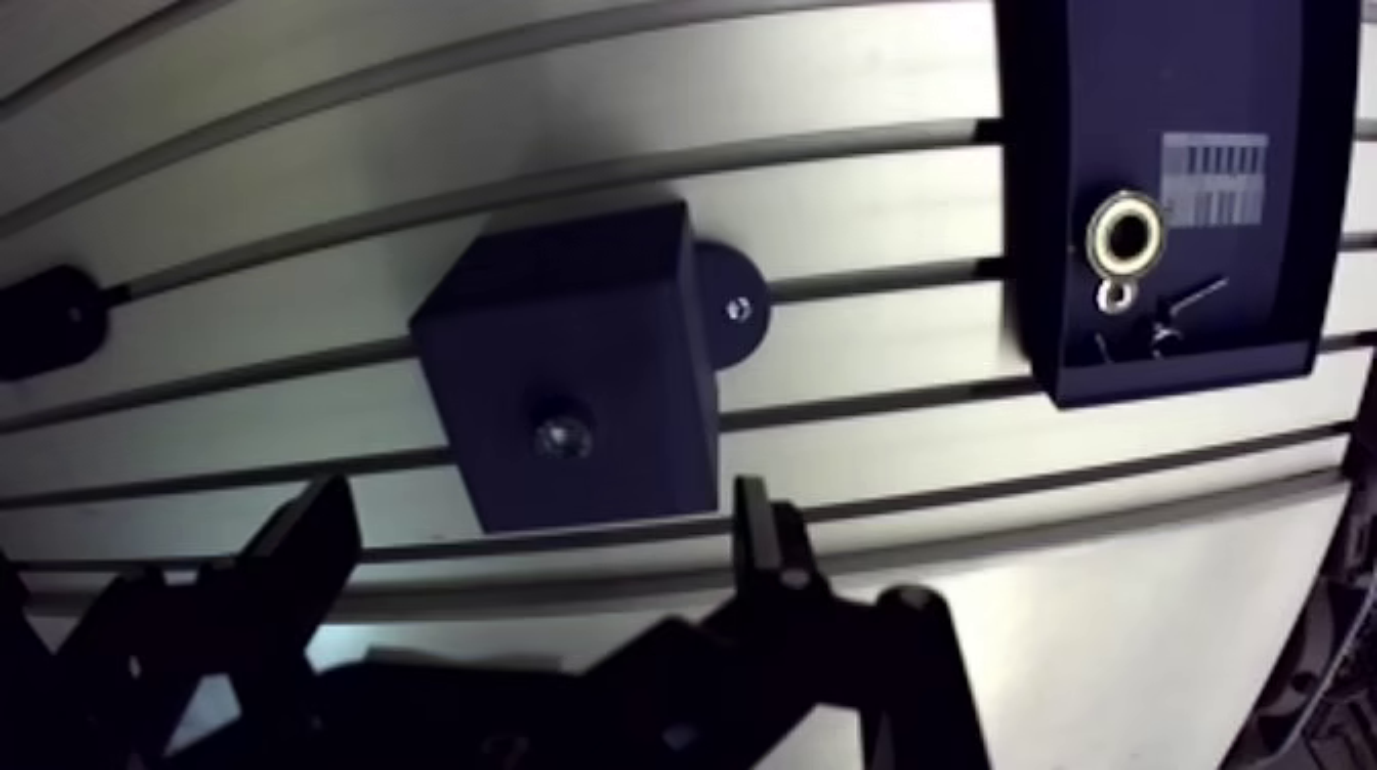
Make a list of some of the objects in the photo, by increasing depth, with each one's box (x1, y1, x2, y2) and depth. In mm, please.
1. dark blue box: [412, 203, 717, 532], 209 mm
2. metal screw: [535, 416, 594, 459], 214 mm
3. dark blue box: [996, 0, 1361, 408], 218 mm
4. metal ring: [1086, 190, 1166, 283], 239 mm
5. metal screw: [1150, 322, 1184, 358], 254 mm
6. metal ring: [1096, 279, 1137, 315], 258 mm

